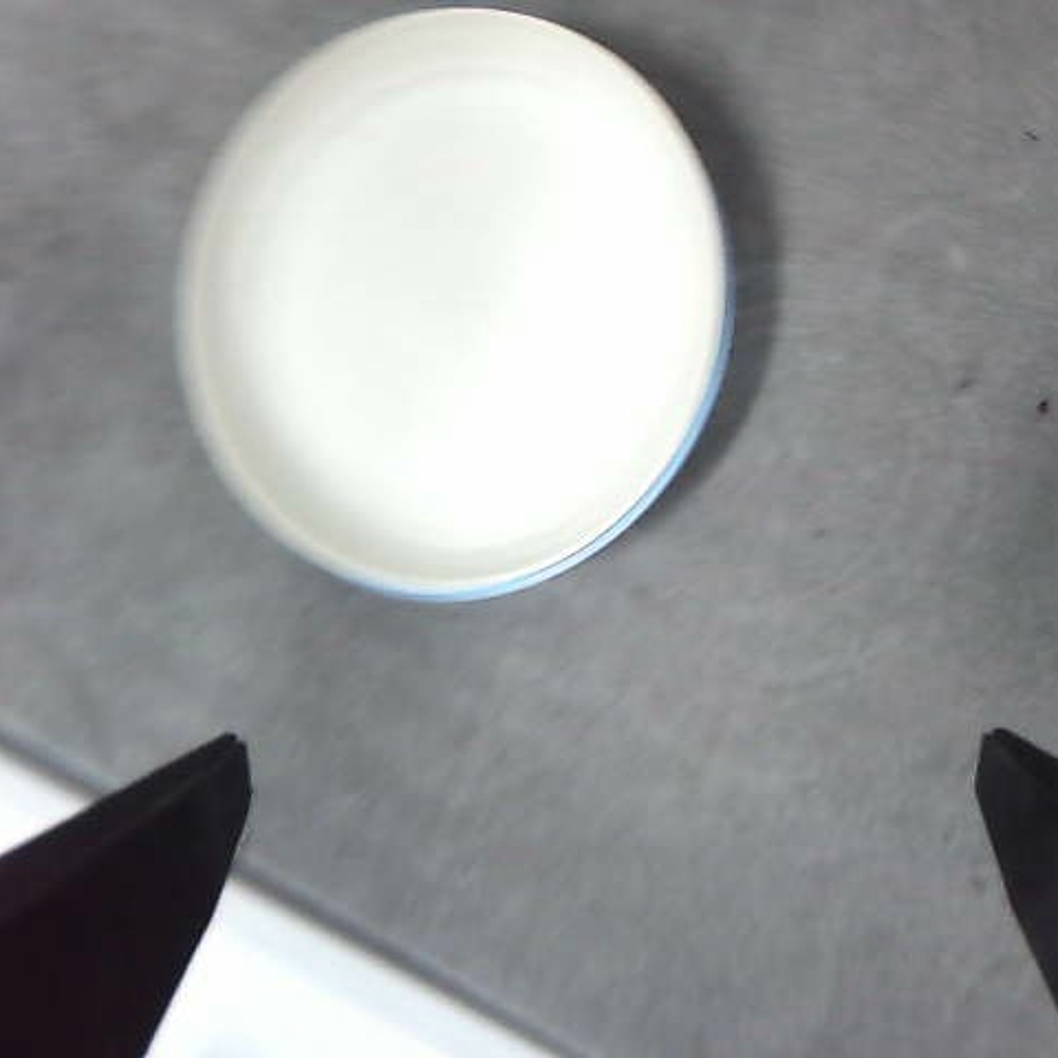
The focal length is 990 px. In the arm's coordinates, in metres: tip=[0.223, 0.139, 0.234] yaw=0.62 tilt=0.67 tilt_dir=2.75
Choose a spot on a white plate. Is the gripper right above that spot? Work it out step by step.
White plate: pixel (452, 289)
Going straight down, the gripper lands at: (867, 734)
Error right in the picture ≈ -0.145 m
Error up in the picture ≈ 0.162 m
Picture right, in the arm's axes = (cos(yaw), sin(yaw)) = (cos(0.62), sin(0.62)) = (0.814, 0.581)
Picture up, in the arm's axes = (-sin(yaw), cos(yaw)) = (-0.581, 0.814)
Move = error right × picture right + error up × picture up = -0.145 × (0.814, 0.581) + 0.162 × (-0.581, 0.814) = (-0.212, 0.048) m
Goal = tip + move = (0.223, 0.139) + (-0.212, 0.048) = (0.011, 0.187) m
Length of the move = √((-0.212)² + 0.048²) = 0.217 m
Lined up (within 0.02 m)? 0.217 ≥ 0.02, so no
